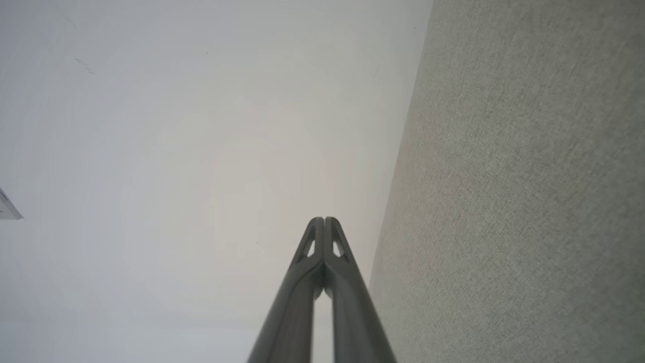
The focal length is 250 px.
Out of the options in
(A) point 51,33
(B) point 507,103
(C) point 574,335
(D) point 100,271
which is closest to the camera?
(C) point 574,335

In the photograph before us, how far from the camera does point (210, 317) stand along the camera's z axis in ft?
2.599

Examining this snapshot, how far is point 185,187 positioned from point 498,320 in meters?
0.605

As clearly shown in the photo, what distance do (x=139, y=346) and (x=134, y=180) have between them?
0.613 meters

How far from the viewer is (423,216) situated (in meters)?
0.281

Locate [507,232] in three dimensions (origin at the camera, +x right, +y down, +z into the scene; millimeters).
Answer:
(121, 34, 159)

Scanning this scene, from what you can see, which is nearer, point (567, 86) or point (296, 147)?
point (567, 86)

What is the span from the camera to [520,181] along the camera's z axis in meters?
0.150

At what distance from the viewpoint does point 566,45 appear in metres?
0.118

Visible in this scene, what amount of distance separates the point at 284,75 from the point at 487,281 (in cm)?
47.1

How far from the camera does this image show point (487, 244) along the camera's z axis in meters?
0.178

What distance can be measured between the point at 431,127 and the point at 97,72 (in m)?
0.583

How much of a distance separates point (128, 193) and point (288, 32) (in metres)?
0.502

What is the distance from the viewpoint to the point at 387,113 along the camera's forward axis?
0.562 m

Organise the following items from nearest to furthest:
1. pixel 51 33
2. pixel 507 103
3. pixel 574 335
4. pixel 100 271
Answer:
pixel 574 335
pixel 507 103
pixel 51 33
pixel 100 271

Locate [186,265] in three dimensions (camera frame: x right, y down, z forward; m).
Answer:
(-0.371, 0.236, 0.678)

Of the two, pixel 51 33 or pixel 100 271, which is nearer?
pixel 51 33

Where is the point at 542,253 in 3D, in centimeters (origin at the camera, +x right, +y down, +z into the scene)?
(12.4, 4.1, 13.4)

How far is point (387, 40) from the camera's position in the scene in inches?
19.46

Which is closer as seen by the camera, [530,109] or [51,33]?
[530,109]

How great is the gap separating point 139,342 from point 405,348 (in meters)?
0.880

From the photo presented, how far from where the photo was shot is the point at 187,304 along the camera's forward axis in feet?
2.457

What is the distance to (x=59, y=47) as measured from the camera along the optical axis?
1.377ft
